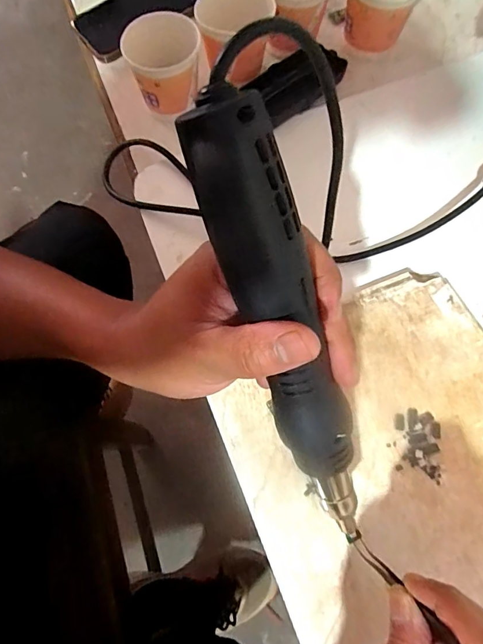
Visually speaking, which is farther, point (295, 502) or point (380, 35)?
point (380, 35)

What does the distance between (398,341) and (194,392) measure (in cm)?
18.1

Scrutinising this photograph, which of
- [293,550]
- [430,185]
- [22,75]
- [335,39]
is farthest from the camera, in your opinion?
[22,75]

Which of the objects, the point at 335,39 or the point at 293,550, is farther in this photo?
the point at 335,39

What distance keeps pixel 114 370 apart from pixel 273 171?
15.2 centimetres

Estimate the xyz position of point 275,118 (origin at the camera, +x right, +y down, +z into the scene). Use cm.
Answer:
(3.0, -19.0, 38.7)

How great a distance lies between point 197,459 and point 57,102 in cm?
106.1

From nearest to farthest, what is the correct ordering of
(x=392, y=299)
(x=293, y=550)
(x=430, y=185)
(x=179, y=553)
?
(x=293, y=550)
(x=392, y=299)
(x=430, y=185)
(x=179, y=553)

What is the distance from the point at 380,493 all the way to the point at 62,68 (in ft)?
5.060

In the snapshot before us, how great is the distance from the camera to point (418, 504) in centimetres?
30.7

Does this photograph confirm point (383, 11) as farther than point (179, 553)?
No

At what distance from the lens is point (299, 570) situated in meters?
0.295

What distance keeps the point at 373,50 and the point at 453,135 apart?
11.9 cm

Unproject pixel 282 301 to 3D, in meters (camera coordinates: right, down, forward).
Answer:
(0.016, -0.010, 0.179)

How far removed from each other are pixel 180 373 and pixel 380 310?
189 mm

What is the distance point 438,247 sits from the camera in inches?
14.36

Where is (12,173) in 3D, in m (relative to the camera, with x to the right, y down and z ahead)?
(-0.666, -0.433, 1.166)

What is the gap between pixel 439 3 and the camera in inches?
17.93

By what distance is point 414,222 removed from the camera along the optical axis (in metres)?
0.377

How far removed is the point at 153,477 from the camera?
3.209ft

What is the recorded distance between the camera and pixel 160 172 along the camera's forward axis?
0.376 meters

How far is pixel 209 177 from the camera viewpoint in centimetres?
15.0

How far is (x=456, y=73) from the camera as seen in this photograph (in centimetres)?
41.8
